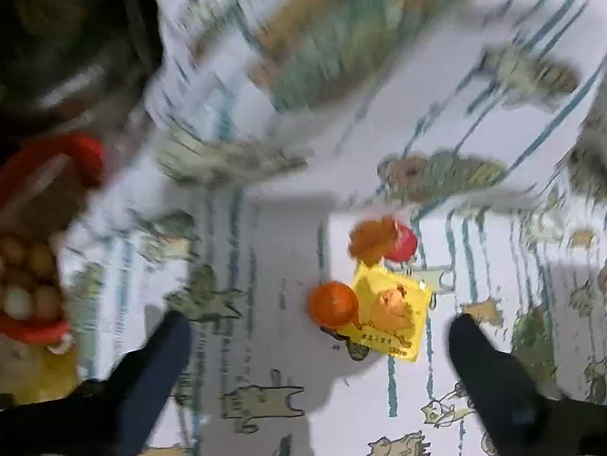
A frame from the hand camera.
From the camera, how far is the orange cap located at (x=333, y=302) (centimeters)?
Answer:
approx. 22.1 centimeters
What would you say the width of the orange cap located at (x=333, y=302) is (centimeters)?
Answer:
approx. 3.4 centimeters
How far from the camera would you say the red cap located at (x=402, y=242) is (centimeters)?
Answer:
approx. 25.1 centimeters
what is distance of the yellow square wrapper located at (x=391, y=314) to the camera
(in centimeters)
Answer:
approx. 23.2 centimeters
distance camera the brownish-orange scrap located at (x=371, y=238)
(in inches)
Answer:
approx. 9.8 inches
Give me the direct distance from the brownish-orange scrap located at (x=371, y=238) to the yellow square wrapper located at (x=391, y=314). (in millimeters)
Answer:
approx. 55 millimeters
